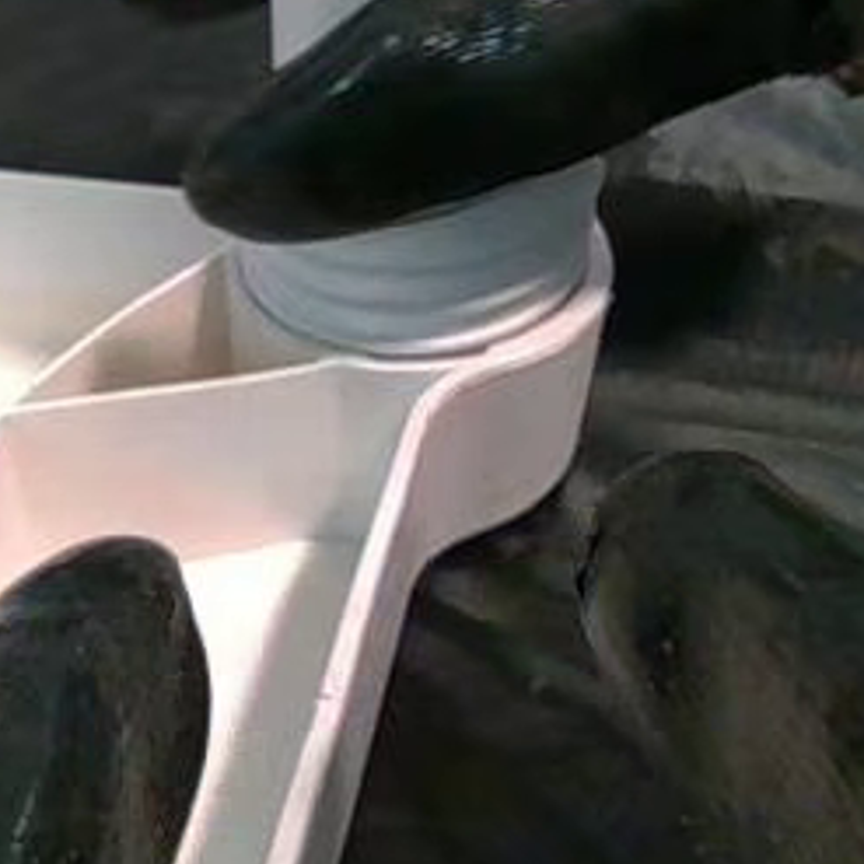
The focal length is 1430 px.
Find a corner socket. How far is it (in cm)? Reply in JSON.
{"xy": [421, 313], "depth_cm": 18.2}
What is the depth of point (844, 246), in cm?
24.8
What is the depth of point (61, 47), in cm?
29.8
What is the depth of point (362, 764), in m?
0.163
